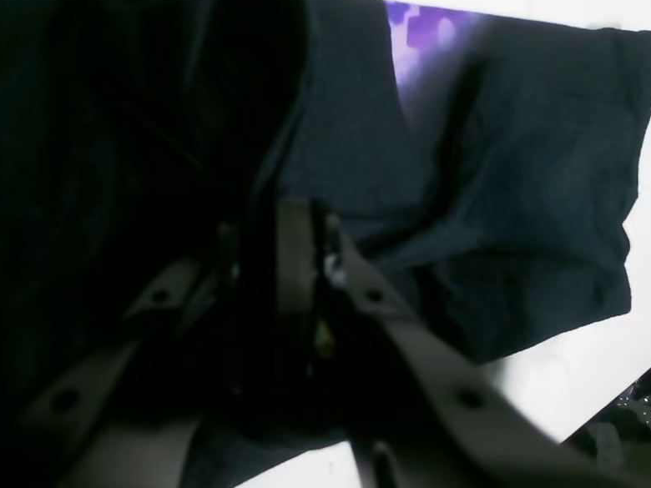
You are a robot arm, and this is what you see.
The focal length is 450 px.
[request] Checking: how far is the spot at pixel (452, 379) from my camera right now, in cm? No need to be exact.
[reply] Its depth is about 7 cm.
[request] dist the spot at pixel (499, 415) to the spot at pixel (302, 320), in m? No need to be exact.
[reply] Just about 0.04 m.
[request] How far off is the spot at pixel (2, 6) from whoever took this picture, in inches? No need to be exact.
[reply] I'd estimate 4 in.
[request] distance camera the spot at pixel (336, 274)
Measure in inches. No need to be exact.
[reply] Looks like 4 in.
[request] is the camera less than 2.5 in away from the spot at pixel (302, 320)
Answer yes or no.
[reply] No.
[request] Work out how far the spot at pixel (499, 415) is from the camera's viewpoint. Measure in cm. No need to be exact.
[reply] I'd estimate 6 cm.
